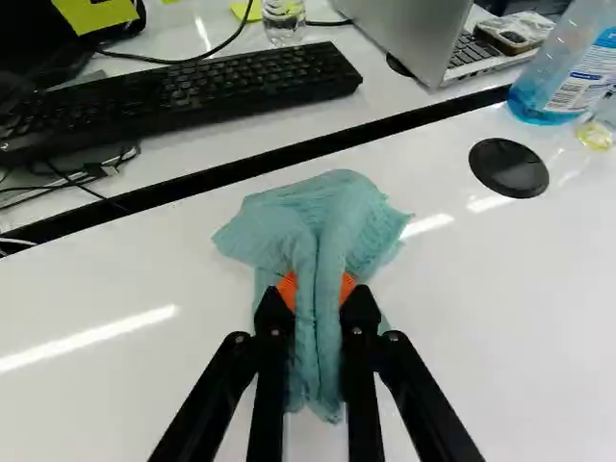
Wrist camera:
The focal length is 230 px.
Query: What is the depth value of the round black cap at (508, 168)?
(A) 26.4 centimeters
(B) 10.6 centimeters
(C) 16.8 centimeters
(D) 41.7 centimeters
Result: (A) 26.4 centimeters
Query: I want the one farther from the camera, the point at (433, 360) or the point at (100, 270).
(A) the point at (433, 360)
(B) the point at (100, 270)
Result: (B) the point at (100, 270)
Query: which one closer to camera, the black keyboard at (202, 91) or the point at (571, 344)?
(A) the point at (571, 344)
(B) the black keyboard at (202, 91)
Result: (A) the point at (571, 344)
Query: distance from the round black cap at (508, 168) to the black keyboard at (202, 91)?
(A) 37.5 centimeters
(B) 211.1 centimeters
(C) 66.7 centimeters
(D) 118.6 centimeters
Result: (A) 37.5 centimeters
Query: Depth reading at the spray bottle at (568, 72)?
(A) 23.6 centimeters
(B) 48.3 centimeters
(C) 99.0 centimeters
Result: (A) 23.6 centimeters
